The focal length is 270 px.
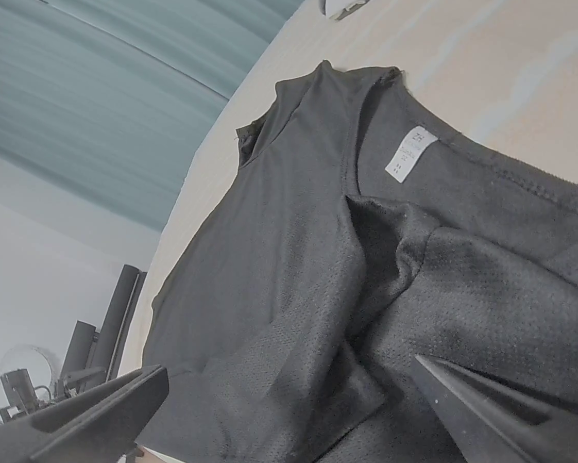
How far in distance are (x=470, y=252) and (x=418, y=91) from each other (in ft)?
0.403

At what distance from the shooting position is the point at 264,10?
1168mm

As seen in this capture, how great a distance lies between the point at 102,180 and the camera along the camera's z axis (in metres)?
1.979

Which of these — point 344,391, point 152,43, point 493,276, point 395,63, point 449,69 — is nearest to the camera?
point 493,276

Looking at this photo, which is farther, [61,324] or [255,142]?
[61,324]

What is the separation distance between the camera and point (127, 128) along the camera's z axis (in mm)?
1660

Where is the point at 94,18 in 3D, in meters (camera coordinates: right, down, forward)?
(-1.144, -1.264, 1.083)

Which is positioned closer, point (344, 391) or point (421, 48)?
point (344, 391)

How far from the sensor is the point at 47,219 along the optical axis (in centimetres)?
184.7

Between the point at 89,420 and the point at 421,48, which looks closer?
the point at 89,420

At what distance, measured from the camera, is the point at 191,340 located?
27.5cm

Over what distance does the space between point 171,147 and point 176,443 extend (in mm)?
1945

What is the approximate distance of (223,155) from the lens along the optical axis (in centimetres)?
60.7

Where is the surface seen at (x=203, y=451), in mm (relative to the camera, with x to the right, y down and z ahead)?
(-67, 175, 168)

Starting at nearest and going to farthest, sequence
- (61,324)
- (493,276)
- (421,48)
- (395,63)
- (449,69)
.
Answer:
(493,276) → (449,69) → (421,48) → (395,63) → (61,324)

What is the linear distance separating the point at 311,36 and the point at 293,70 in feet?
0.328

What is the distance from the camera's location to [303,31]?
0.547m

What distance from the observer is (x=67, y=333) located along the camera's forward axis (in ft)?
5.711

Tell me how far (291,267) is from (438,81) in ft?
0.507

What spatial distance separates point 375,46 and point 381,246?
8.62 inches

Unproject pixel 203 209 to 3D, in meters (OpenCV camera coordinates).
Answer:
(-0.178, -0.046, 0.538)

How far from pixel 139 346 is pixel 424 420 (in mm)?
700

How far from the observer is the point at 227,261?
0.285 metres
